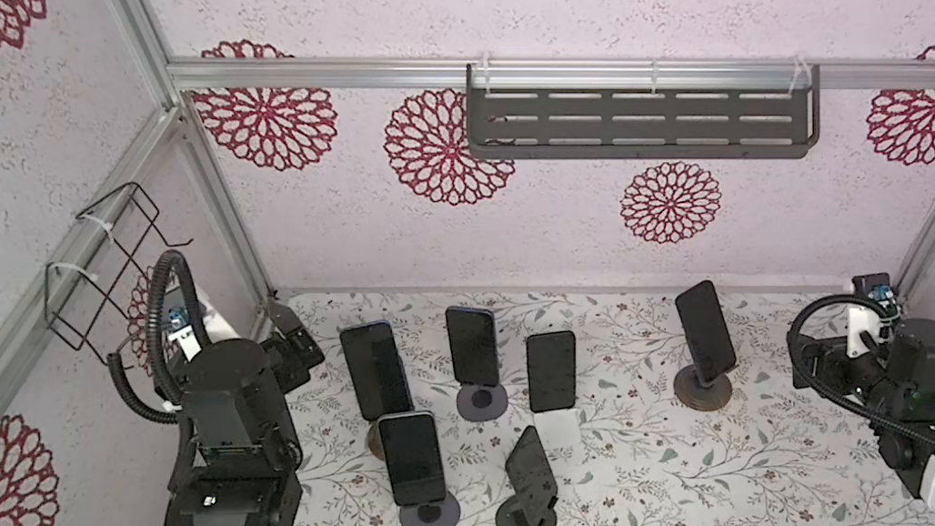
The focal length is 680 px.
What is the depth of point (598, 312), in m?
1.214
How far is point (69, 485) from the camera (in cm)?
78.6
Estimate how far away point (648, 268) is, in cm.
125.5
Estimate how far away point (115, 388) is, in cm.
54.5
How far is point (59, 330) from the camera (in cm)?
71.9
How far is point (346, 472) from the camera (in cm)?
100.8
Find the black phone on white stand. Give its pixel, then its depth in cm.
(548, 349), 96.0 cm
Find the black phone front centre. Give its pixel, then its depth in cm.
(531, 472), 87.5 cm
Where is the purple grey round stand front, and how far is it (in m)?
(426, 522), 0.952 m
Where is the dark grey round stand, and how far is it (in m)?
(525, 521), 0.886 m
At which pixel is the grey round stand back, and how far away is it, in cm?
(480, 404), 108.4 cm
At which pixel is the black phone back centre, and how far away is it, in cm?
(475, 351), 99.6 cm
